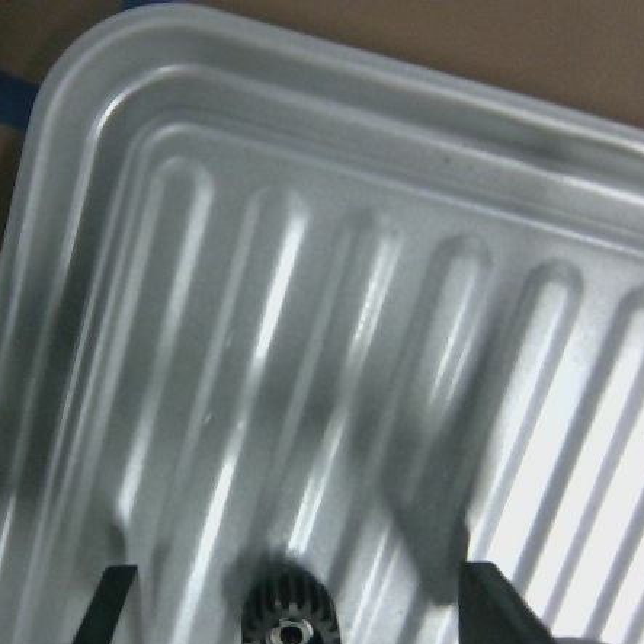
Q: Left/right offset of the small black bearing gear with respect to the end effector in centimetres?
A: Left 0.2 centimetres.
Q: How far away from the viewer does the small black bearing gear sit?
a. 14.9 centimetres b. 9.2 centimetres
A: a
